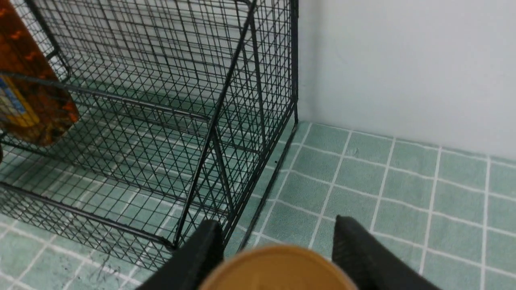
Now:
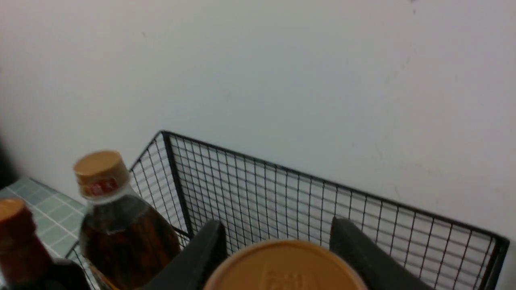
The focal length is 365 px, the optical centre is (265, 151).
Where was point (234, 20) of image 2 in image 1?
out of view
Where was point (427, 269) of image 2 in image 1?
out of view
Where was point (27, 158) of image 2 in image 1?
out of view
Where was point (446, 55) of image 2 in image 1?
out of view
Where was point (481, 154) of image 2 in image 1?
out of view
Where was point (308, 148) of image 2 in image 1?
out of view
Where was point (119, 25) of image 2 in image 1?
out of view
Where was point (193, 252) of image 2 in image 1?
on the gripper
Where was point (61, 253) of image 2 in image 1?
out of view
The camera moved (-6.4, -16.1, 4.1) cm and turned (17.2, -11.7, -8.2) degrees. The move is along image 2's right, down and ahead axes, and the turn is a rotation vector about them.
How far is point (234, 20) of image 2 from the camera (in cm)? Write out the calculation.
Match in image 1: out of view, so can't triangulate
Estimated depth: about 31.7 cm
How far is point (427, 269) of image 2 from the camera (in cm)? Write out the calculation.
Match in image 1: out of view, so can't triangulate
Estimated depth: about 33.6 cm
